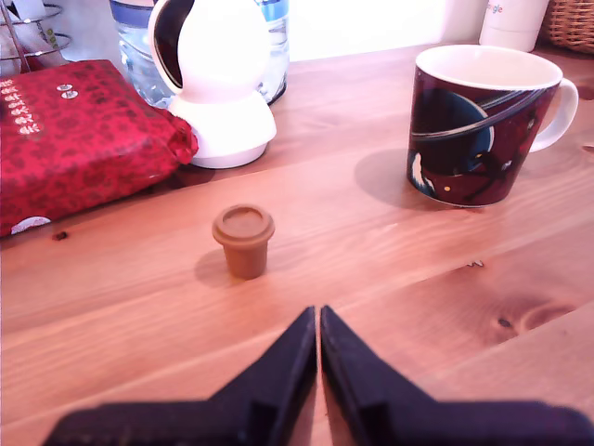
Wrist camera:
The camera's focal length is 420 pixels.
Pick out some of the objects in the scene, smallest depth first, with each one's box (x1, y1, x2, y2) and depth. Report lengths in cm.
1. small brown plastic pot: [213, 204, 275, 280]; 19.9 cm
2. dark red mug: [407, 45, 578, 207]; 22.7 cm
3. red tissue pack: [0, 60, 198, 236]; 24.3 cm
4. clear plastic bottle: [110, 0, 173, 109]; 31.9 cm
5. clear plastic bottle: [255, 0, 290, 104]; 33.9 cm
6. metal wire rack: [0, 0, 71, 72]; 37.9 cm
7. white cup: [479, 0, 549, 52]; 51.3 cm

